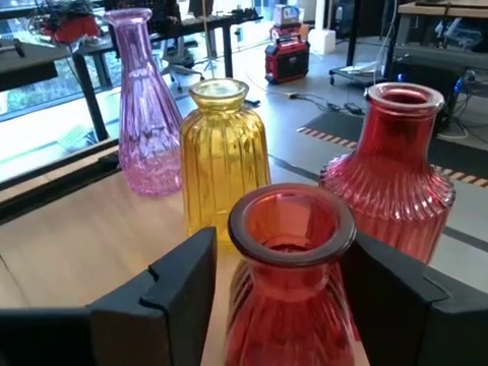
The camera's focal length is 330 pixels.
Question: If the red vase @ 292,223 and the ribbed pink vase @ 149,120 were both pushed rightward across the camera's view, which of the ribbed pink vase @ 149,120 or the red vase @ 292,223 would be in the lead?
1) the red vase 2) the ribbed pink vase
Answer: 1) the red vase

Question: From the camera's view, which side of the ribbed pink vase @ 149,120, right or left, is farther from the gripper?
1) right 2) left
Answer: 2) left

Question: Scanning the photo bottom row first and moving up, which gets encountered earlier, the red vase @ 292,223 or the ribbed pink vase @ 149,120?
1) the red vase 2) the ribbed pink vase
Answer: 1) the red vase

